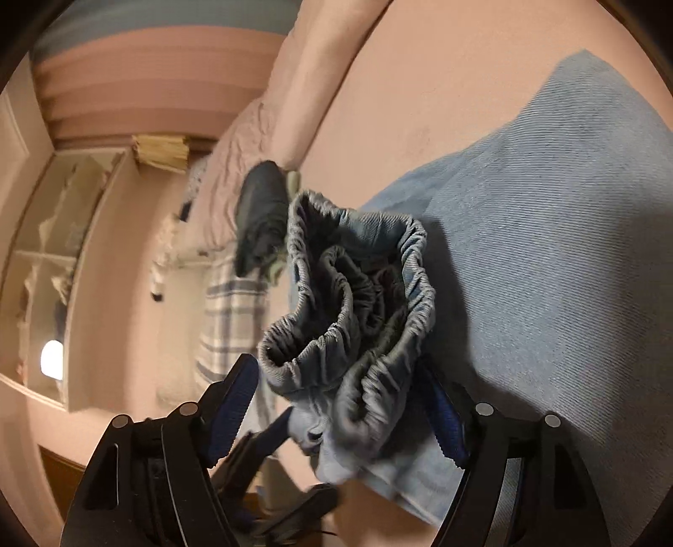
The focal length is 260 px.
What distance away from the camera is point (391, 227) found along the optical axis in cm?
11.2

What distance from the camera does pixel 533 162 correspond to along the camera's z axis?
0.217 ft

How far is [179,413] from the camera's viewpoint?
0.065 meters

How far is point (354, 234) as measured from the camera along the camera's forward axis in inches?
4.52

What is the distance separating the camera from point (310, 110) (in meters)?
0.387

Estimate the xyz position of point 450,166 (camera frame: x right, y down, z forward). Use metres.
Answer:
(0.060, -0.062, 0.111)

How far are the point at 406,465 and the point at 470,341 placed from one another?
3.17 inches

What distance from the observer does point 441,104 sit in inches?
5.12

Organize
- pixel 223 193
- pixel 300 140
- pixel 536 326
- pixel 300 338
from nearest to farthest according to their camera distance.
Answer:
pixel 536 326 < pixel 300 338 < pixel 300 140 < pixel 223 193

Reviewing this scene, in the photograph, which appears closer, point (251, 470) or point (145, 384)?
point (251, 470)

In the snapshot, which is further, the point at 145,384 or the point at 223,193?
the point at 145,384

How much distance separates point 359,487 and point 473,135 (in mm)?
252

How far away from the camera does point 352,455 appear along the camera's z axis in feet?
0.308

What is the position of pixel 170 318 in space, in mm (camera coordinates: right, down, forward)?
(-816, 147, 1114)

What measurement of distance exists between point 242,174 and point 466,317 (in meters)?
0.944

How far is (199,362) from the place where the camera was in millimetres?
810

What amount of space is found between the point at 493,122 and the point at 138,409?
1.696 meters

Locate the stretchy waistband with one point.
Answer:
(353,295)
